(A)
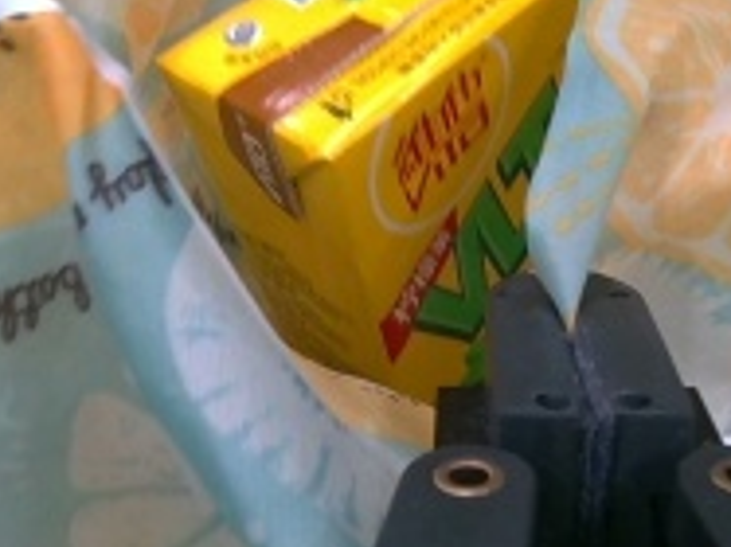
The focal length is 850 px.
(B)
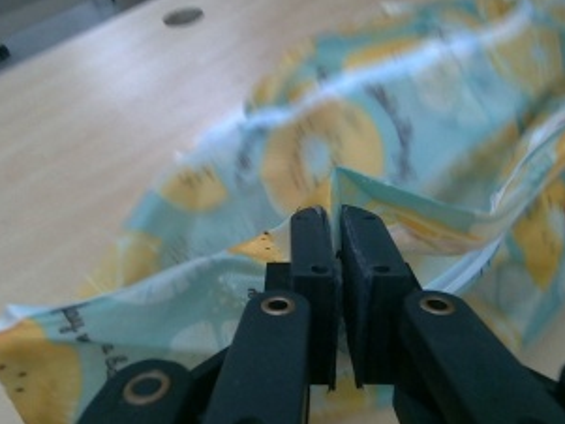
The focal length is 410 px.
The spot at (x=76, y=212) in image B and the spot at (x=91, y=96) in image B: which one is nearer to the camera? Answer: From the camera's viewpoint, the closer of the spot at (x=76, y=212) in image B and the spot at (x=91, y=96) in image B is the spot at (x=76, y=212) in image B.
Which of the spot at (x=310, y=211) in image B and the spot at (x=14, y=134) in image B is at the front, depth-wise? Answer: Of the spot at (x=310, y=211) in image B and the spot at (x=14, y=134) in image B, nearest the camera position is the spot at (x=310, y=211) in image B.
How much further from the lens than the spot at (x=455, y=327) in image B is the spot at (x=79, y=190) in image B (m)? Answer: Along the optical axis, the spot at (x=79, y=190) in image B is offset behind the spot at (x=455, y=327) in image B by 0.246 m.
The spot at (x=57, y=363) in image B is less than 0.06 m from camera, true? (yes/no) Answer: No.
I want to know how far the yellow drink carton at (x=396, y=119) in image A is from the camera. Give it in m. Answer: The estimated depth of the yellow drink carton at (x=396, y=119) in image A from the camera is 0.123 m.
